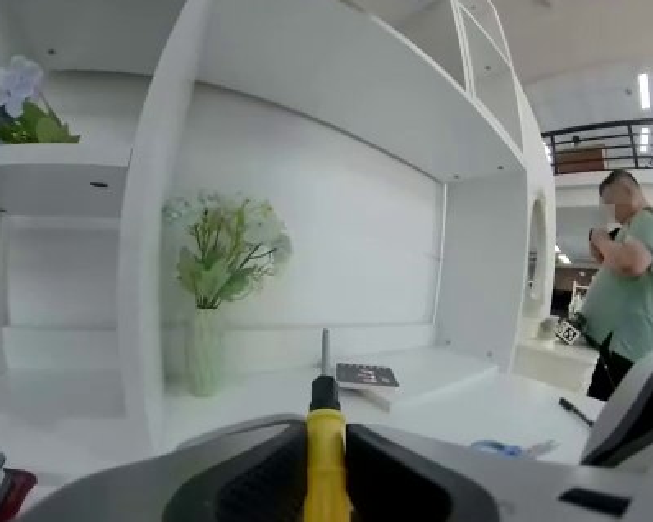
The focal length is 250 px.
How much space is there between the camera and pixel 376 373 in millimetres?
394

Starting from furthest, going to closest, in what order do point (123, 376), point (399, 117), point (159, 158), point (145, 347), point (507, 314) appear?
point (507, 314) > point (399, 117) > point (159, 158) > point (145, 347) > point (123, 376)

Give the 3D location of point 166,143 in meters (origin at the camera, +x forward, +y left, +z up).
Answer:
(0.205, 0.149, 0.116)

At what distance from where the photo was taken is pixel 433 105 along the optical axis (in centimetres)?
40.0

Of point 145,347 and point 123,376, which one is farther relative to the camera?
point 145,347

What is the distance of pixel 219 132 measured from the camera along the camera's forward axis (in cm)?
39.6

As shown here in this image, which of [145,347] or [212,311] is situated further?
[212,311]

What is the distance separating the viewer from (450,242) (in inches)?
27.42

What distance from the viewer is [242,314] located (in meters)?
0.411

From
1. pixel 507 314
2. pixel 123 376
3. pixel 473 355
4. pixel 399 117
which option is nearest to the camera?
pixel 123 376

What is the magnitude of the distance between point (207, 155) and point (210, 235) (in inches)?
7.12

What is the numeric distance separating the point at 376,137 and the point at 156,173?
1.586 ft

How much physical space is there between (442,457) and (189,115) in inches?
20.05

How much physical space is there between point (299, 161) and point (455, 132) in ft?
1.062

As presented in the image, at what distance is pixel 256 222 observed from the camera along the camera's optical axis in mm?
277

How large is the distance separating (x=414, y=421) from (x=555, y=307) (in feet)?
19.154

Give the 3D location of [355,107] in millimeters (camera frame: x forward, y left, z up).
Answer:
(446, -54, 294)

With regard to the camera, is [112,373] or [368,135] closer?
[112,373]

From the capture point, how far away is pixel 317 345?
1.548 ft

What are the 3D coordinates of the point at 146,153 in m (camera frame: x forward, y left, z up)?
(0.145, 0.121, 0.078)

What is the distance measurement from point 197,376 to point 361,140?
0.575 metres

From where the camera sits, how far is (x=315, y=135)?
49.8 centimetres

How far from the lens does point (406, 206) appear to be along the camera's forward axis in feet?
2.096
